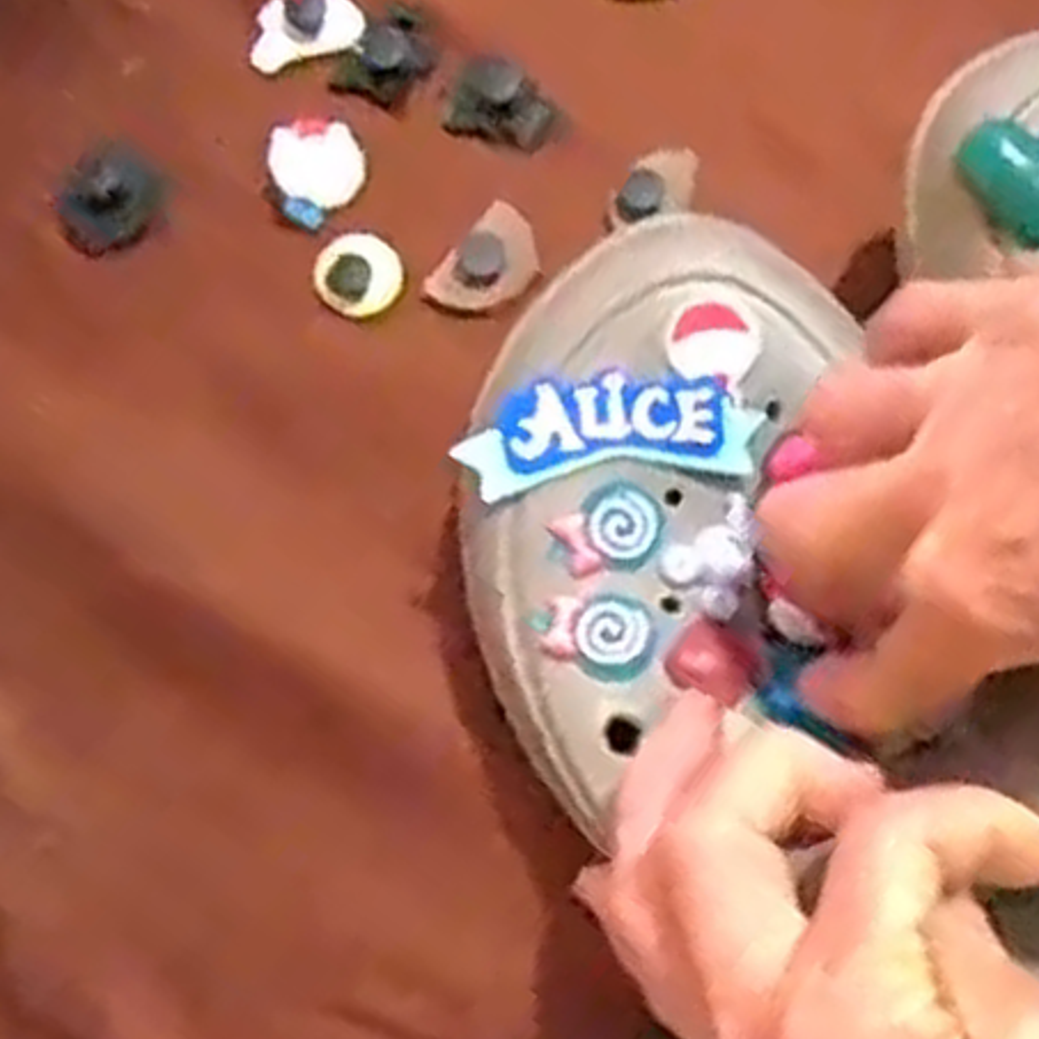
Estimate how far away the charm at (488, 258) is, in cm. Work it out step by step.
Edges: (524, 216), (441, 310)
Real span: about 3.1 cm
Span in pixels = sqrt((524 - 441)^2 + (310 - 216)^2) = 125 px
Focal length: about 1660 px
Distance from the camera = focal length * real span / span in pixels = 1660 * 3.1 / 125 = 41.2 cm
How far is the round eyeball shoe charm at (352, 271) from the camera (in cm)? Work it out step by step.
Edges: (311, 276), (405, 276)
Real span: about 2.3 cm
Span in pixels = 405 - 311 = 94 px
Distance from the camera = focal length * real span / span in pixels = 1660 * 2.3 / 94 = 40.6 cm
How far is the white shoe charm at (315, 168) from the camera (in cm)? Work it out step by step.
Edges: (314, 118), (314, 232)
Real span: about 2.9 cm
Span in pixels = 232 - 118 = 114 px
Distance from the camera = focal length * real span / span in pixels = 1660 * 2.9 / 114 = 42.2 cm
